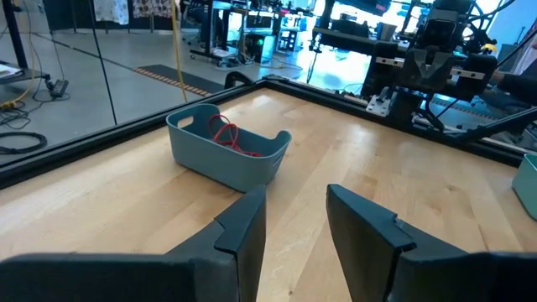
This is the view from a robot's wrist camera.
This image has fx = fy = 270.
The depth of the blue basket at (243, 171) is 0.316 metres.
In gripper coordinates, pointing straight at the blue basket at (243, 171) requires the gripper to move down.
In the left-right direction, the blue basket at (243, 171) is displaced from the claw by 0.042 metres left.
